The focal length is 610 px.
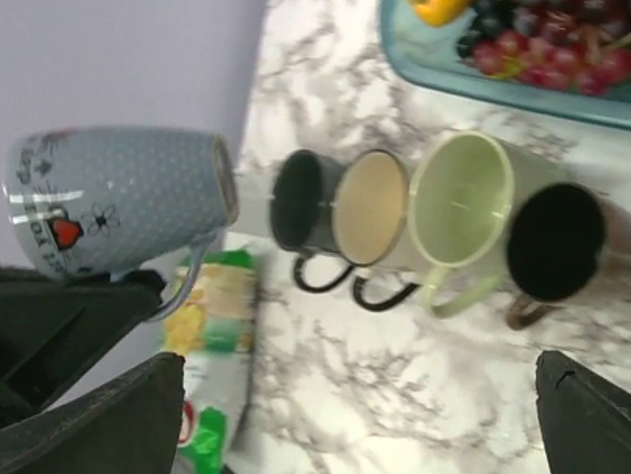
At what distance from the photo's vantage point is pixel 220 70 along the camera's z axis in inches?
33.64

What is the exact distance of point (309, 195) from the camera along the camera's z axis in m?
0.564

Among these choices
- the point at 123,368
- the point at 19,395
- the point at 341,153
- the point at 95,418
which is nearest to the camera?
the point at 95,418

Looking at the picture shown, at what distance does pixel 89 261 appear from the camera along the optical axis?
0.941 feet

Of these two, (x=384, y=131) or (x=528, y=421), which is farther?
(x=384, y=131)

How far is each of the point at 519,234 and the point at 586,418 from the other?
257 mm

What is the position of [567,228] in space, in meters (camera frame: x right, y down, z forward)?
(0.141, -0.005, 0.330)

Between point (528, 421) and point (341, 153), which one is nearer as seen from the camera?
point (528, 421)

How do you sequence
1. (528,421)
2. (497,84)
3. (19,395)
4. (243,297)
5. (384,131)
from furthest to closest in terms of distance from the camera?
(243,297)
(384,131)
(528,421)
(497,84)
(19,395)

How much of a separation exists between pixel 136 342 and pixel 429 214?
542mm

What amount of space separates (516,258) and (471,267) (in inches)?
1.44

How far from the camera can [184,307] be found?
0.720 metres

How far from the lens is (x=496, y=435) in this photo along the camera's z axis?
0.434m

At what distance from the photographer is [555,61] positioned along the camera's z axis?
0.361 metres

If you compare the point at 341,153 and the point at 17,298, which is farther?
the point at 341,153

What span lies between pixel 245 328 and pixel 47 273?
0.449 m

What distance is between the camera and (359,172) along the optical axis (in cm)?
48.7

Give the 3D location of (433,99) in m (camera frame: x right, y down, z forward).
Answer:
(0.106, -0.122, 0.545)

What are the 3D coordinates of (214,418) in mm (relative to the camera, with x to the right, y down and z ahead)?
(-113, 204, 690)

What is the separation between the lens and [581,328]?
0.391 metres

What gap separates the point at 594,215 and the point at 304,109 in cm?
46.3

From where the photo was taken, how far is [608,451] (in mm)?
93

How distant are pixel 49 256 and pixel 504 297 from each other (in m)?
0.310
